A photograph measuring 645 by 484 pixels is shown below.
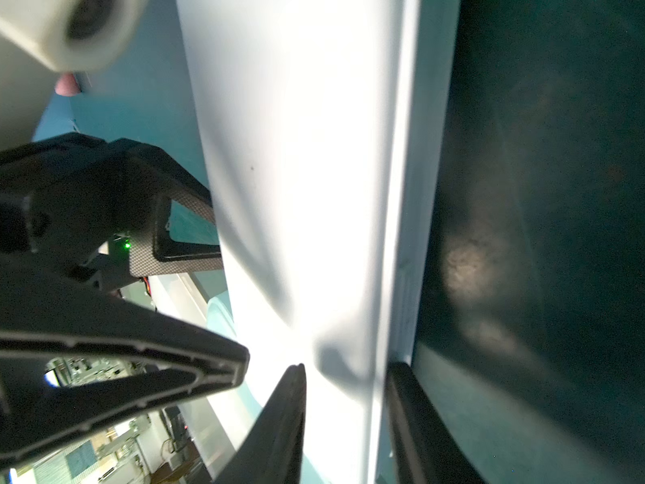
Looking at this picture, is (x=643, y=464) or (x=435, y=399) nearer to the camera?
(x=643, y=464)

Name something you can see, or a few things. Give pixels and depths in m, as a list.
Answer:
- white pencil case (306, 167): 0.072 m

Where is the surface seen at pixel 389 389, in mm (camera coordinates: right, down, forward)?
(21, 43, 85)

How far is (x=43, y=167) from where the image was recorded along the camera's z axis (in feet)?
0.353

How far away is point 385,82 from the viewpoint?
51 millimetres

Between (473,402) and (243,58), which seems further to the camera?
(473,402)

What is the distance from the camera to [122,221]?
139 mm

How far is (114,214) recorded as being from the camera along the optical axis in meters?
0.136

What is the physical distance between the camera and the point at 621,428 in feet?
0.215

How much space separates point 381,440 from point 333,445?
3.2 cm

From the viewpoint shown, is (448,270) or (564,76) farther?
(448,270)

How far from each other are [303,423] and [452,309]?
60 millimetres

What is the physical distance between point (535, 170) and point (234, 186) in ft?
0.312

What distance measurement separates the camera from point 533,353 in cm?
7.4

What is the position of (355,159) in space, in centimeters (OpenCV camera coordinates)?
(0.8, -1.8, 6.1)

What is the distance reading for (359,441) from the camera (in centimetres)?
10.3

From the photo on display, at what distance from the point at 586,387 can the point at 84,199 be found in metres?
0.182

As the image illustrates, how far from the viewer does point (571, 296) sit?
2.51 inches
